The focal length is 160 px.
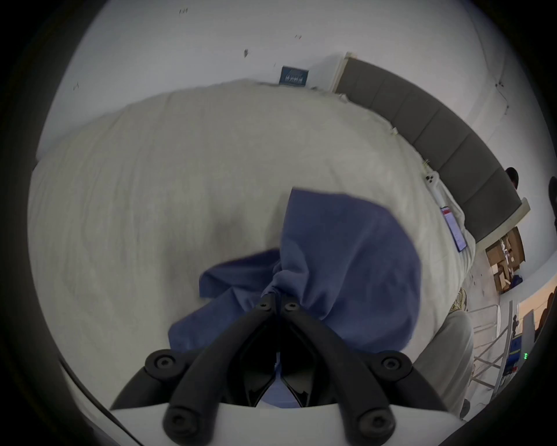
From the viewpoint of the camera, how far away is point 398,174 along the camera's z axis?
37.5 cm

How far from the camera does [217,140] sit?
295mm

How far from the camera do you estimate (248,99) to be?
450 millimetres

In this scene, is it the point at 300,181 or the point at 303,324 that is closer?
the point at 303,324

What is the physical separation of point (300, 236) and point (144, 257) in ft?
0.633

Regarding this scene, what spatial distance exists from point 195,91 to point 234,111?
341 mm

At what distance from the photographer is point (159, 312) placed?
5.28 inches

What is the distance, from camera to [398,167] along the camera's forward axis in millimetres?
395

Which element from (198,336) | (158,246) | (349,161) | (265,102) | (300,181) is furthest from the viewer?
(265,102)

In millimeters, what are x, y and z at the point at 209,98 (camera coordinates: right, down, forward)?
(-241, -436, 431)

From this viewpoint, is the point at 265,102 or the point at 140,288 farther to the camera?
the point at 265,102

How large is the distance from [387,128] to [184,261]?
0.832m

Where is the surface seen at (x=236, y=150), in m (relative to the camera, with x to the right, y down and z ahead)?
(-0.081, -0.138, 0.286)

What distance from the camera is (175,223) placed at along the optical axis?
0.629 feet

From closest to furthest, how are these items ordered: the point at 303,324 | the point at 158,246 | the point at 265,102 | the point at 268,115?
the point at 303,324
the point at 158,246
the point at 268,115
the point at 265,102

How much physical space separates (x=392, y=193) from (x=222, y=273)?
391mm

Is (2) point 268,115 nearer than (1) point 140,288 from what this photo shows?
No

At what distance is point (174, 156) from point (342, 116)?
0.574 metres

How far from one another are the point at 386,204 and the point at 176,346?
0.421 m

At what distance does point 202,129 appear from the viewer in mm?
311

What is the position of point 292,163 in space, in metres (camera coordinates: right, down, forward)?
(0.025, -0.112, 0.295)

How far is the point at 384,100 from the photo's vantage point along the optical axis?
1.742ft

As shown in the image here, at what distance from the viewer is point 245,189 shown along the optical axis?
0.244 meters
